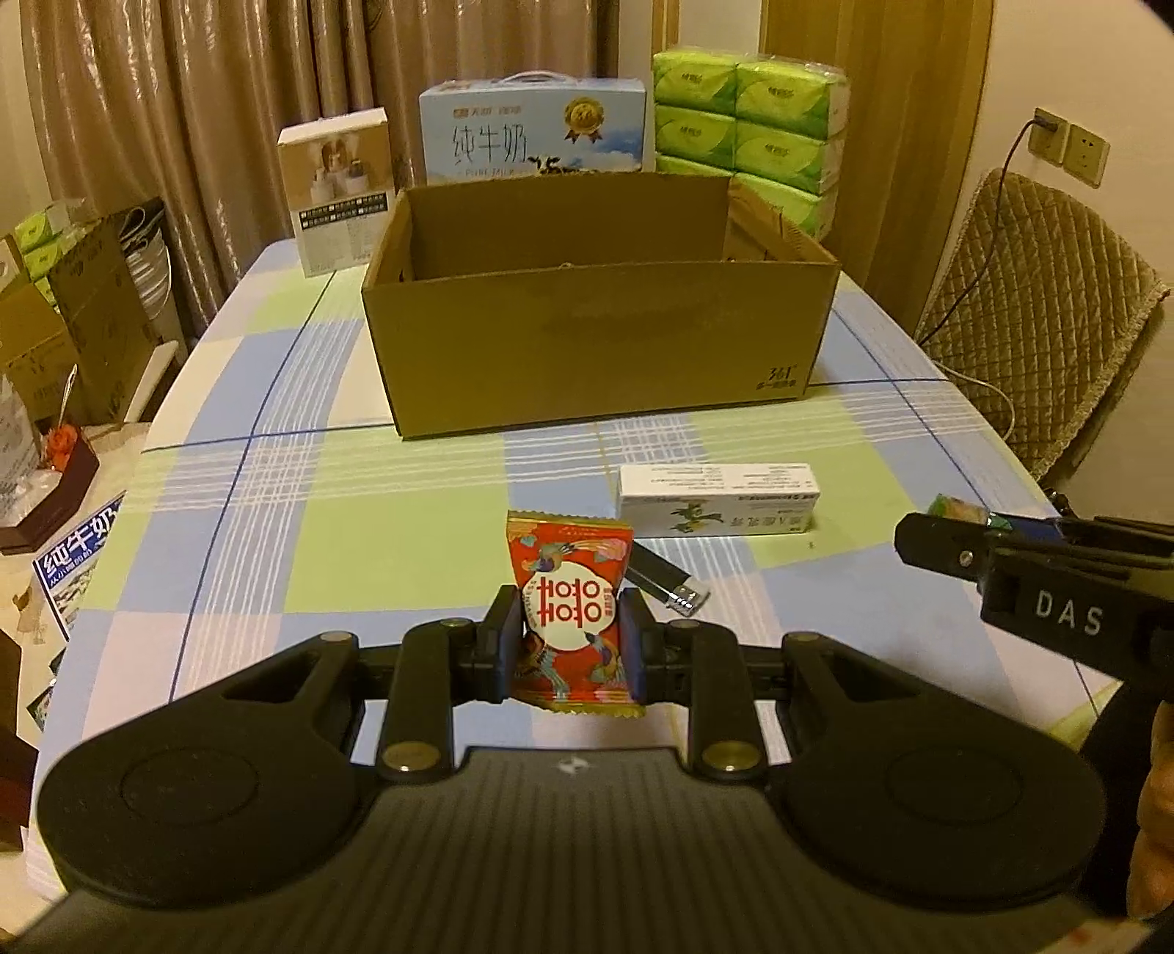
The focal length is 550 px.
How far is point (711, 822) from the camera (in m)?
0.049
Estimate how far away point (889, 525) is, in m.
0.339
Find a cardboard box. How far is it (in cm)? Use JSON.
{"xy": [536, 299], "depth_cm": 33.2}
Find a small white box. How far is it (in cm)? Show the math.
Pixel: (662, 498)
Endpoints: (718, 464), (719, 535)
Size in pixels = √((719 - 718)² + (535 - 464)²) = 71 px
Real size ≈ 4.4 cm
Distance from the camera = focal length · real size / size in pixels = 550 · 4.4 / 71 = 34.1 cm
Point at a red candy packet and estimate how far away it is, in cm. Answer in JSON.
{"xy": [569, 561], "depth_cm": 15.9}
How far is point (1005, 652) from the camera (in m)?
0.258
